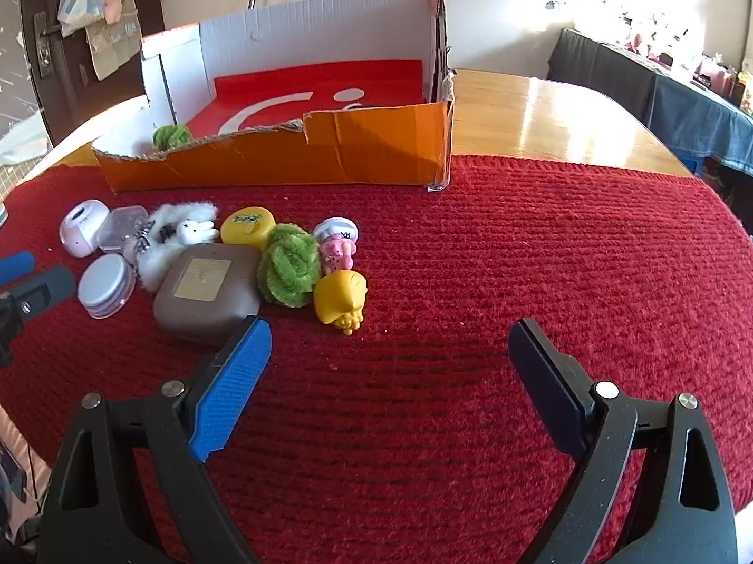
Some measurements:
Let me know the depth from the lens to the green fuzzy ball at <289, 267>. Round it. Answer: Around 11 cm
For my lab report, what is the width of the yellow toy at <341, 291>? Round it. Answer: Around 2 cm
